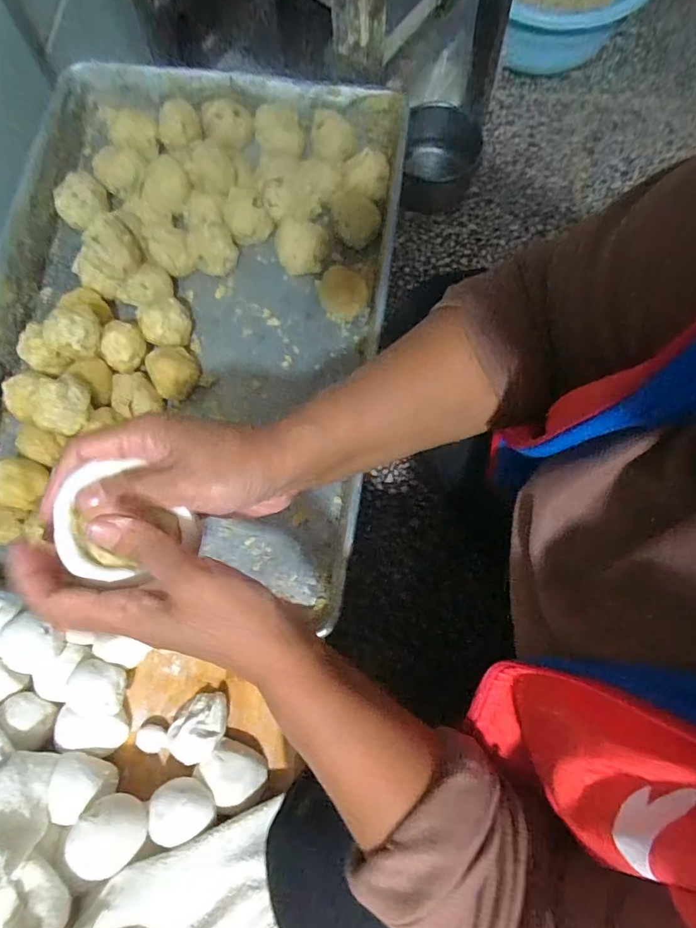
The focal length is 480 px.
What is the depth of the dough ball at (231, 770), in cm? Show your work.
Edge pixels: (261, 754), (215, 805)
Actual size ~ 6.0 cm
Apparent size = sqrt((261 - 215)**2 + (805 - 754)**2) = 69 px
Depth = focal length * actual size / apparent size = 480 * 6.0 / 69 = 41.7 cm
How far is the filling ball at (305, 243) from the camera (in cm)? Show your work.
Edge pixels: (302, 219), (302, 276)
Actual size ~ 6.2 cm
Apparent size = 276 - 219 = 57 px
Depth = focal length * actual size / apparent size = 480 * 6.2 / 57 = 52.2 cm
